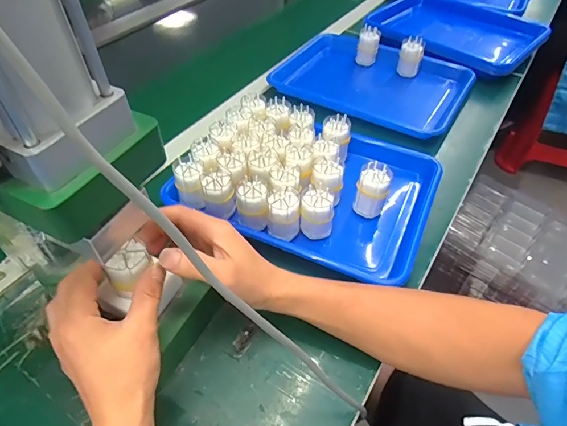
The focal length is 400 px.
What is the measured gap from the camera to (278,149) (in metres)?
0.531

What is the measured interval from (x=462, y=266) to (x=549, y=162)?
1.033 metres

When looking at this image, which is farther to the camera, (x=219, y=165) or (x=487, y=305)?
(x=219, y=165)

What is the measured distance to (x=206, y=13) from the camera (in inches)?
89.95

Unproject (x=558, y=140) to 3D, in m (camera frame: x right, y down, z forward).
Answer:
(1.106, -0.292, 1.611)

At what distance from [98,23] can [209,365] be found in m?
1.410

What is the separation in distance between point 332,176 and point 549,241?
0.797 metres

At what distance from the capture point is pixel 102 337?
30.2 cm

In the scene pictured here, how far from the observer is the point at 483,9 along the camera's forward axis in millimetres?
932

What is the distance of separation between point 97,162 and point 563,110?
5.582 feet

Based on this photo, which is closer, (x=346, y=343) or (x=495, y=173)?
(x=346, y=343)

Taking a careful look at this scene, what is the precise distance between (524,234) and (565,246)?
9.5 centimetres

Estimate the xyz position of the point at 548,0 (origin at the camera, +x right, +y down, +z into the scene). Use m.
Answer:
(0.853, -0.685, 1.288)

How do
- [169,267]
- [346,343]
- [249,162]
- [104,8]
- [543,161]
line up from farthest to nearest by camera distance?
[543,161] → [104,8] → [249,162] → [346,343] → [169,267]

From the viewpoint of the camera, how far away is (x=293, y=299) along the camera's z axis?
0.378 metres

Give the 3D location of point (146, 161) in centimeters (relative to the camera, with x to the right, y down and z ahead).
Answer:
(-9.7, -3.6, 28.1)

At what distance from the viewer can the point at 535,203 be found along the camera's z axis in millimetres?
1074

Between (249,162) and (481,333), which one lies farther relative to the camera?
(249,162)

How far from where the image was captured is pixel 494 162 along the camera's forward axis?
1756 mm

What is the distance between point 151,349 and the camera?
1.043 feet

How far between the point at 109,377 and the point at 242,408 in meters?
0.134

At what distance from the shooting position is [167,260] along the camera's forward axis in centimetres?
34.7

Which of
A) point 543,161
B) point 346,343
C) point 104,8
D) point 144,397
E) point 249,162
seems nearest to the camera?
point 144,397
